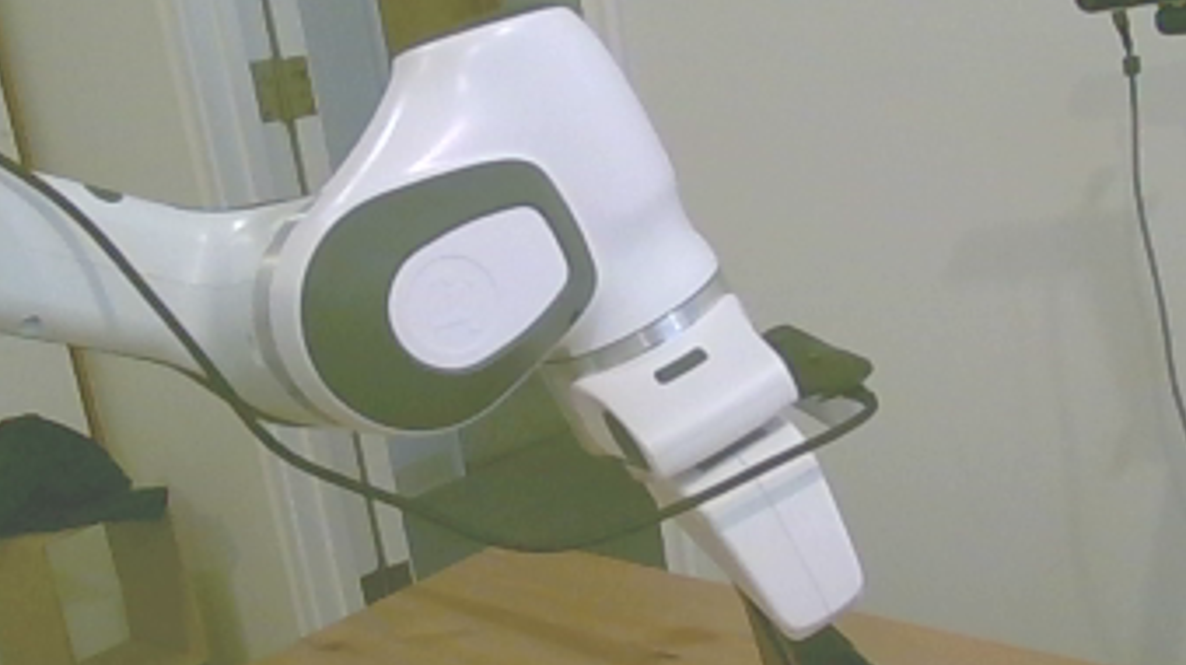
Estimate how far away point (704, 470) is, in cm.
51.5
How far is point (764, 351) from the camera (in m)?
0.526
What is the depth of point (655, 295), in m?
0.537
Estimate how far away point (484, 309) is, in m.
0.480
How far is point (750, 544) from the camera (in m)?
0.510
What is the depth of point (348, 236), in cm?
46.6
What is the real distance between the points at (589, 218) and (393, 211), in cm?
8.0
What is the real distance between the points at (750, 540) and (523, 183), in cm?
15.4
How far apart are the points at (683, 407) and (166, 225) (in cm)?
21.9
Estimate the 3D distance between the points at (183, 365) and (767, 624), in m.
0.283
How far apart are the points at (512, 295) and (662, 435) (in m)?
0.075
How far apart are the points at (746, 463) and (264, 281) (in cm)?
18.8
